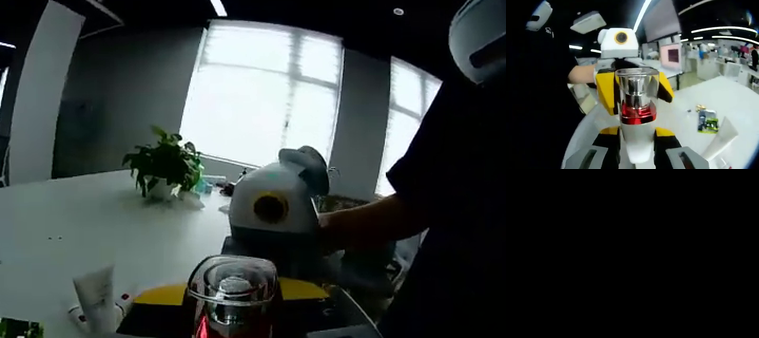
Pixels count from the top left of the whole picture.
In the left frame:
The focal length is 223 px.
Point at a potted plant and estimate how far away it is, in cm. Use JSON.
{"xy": [163, 167], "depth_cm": 103.5}
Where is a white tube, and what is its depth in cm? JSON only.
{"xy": [95, 294], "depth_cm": 20.2}
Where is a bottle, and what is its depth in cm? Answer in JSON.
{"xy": [232, 322], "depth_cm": 8.6}
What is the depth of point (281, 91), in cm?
232.5
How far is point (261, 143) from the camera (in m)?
2.459
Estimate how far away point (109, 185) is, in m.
1.160
